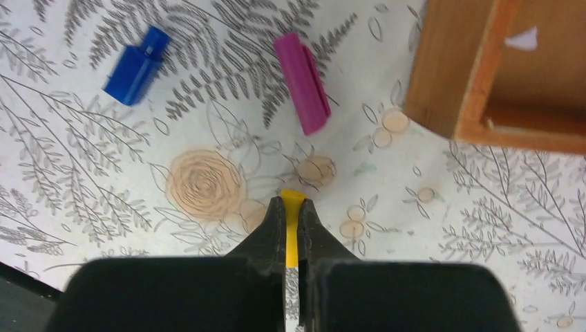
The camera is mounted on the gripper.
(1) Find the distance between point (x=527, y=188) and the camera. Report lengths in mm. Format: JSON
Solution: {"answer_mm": 151}
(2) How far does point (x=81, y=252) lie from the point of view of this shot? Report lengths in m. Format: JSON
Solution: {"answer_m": 0.17}
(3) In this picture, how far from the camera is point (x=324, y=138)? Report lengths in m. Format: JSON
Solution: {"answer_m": 0.14}
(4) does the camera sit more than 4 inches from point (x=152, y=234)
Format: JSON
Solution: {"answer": true}
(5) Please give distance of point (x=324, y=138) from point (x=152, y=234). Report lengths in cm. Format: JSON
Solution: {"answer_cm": 11}
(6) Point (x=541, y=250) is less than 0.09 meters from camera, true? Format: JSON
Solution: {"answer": false}
